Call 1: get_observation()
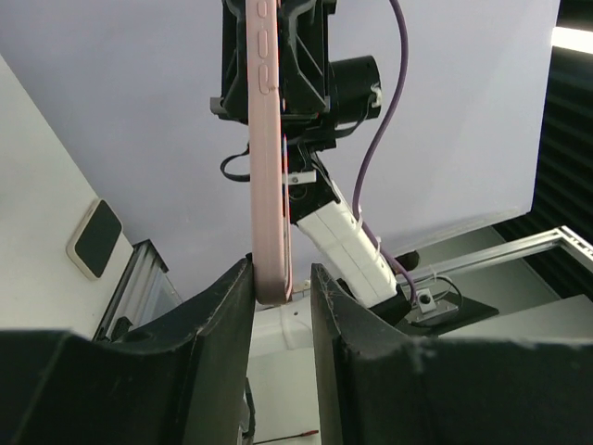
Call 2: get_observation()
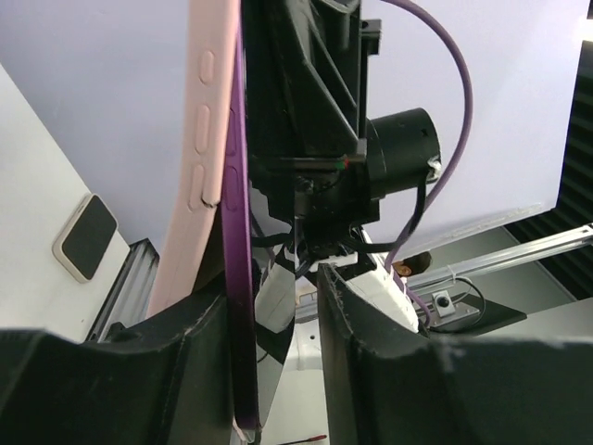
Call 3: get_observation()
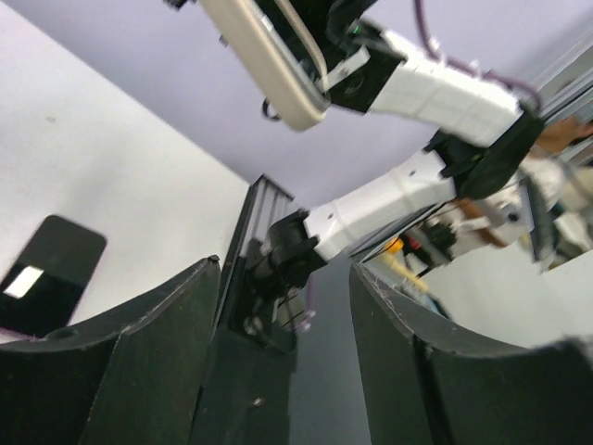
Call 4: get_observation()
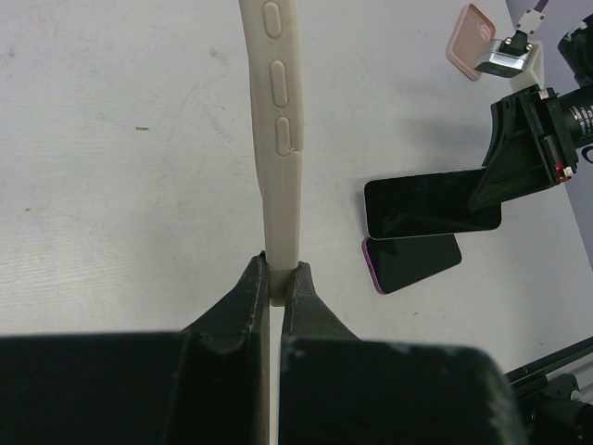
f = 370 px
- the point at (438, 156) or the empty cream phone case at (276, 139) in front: empty cream phone case at (276, 139)
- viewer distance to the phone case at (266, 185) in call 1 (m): 0.134
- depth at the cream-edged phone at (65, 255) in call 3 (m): 0.402
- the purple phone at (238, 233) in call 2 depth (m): 0.096
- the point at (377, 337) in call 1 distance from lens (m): 0.074
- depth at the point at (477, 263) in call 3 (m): 2.622
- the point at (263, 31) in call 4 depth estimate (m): 0.078
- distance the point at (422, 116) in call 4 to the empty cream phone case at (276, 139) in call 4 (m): 0.505
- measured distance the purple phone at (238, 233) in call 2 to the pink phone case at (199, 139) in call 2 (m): 0.026
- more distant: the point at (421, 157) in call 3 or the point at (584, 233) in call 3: point at (584, 233) in call 3
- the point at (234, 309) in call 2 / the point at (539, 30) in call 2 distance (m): 0.796
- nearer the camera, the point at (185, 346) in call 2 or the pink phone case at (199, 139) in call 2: point at (185, 346) in call 2
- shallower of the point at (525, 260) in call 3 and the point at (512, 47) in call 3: point at (512, 47) in call 3
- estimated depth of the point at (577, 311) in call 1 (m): 2.538
